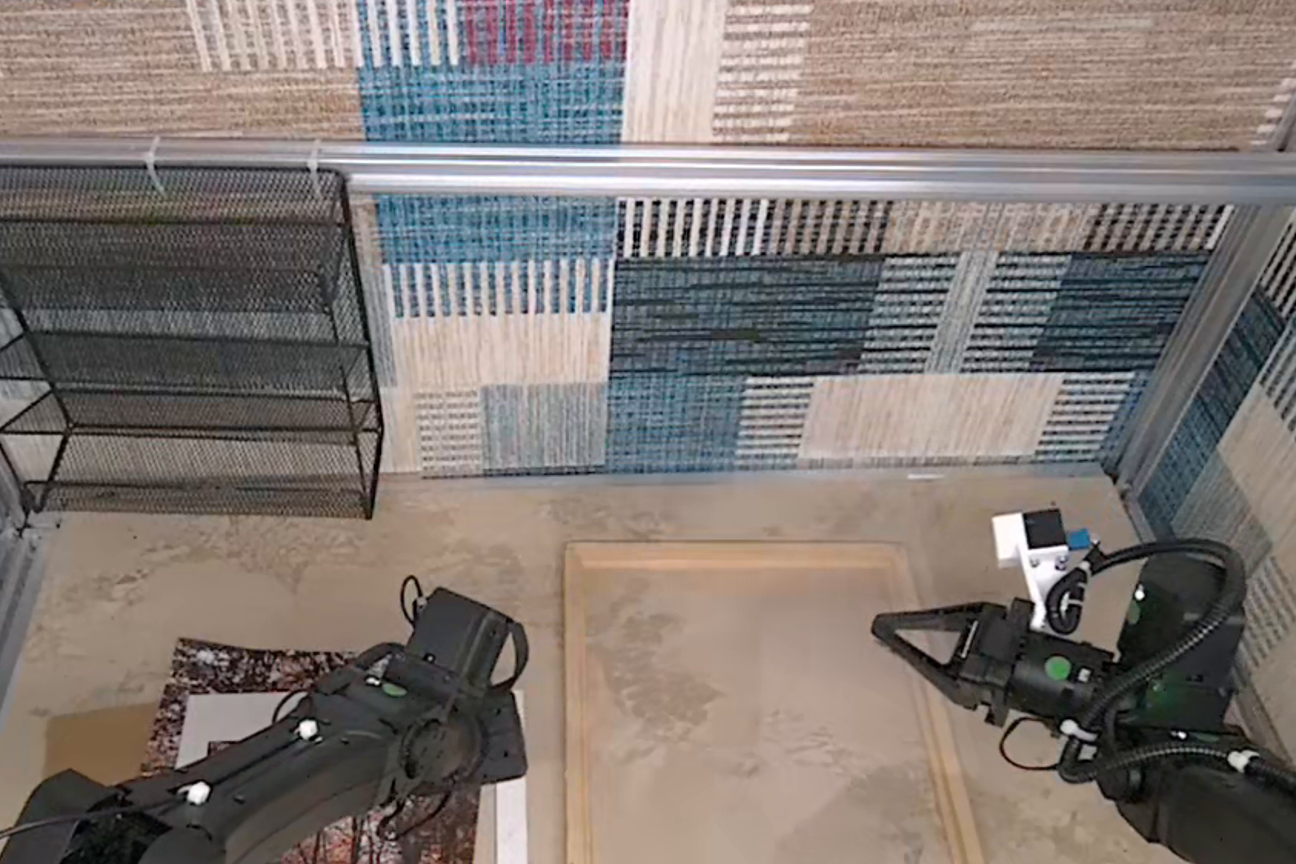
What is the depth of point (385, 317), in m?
1.124
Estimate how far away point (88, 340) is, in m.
1.121
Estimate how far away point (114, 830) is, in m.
0.528
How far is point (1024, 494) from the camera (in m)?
1.277
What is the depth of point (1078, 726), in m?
0.722
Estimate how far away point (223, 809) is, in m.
0.541
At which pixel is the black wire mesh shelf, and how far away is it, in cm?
(145, 340), 112.7 cm
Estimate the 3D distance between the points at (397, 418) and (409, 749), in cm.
58.7
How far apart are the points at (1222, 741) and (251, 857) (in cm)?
55.5
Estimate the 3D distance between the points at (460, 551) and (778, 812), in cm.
40.5
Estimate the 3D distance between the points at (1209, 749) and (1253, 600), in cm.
50.6
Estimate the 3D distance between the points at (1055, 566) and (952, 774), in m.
0.250
